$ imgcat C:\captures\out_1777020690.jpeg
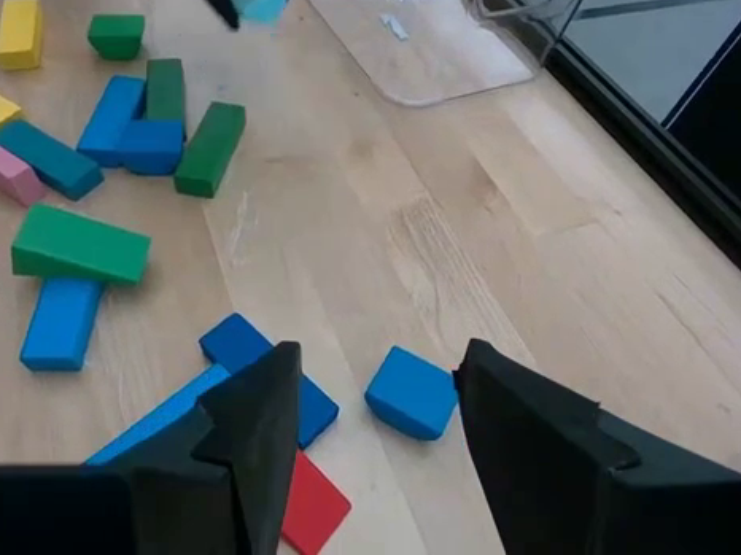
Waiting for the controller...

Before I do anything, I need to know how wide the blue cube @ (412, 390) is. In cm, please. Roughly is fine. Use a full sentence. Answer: The blue cube @ (412, 390) is approximately 4 centimetres in width.
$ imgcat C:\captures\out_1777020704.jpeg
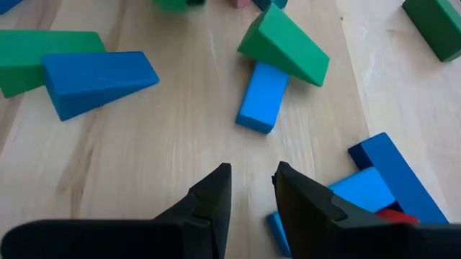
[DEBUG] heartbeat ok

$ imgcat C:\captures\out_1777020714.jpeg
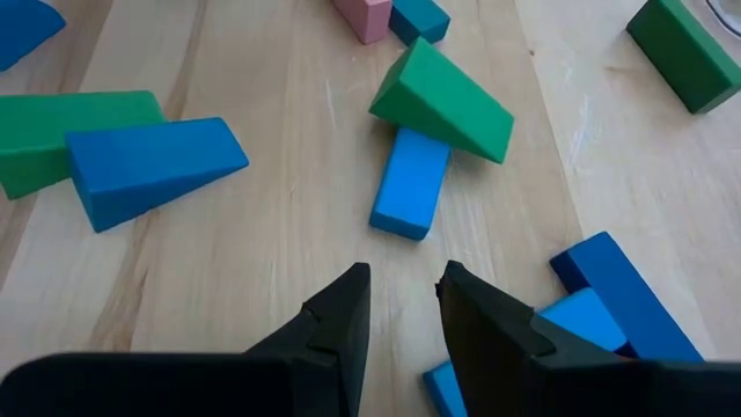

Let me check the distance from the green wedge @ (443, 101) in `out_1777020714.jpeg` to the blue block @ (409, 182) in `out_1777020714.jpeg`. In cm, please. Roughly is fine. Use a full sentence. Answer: The estimated distance from the blue block @ (409, 182) in `out_1777020714.jpeg` to the green wedge @ (443, 101) in `out_1777020714.jpeg` is 4 centimetres.
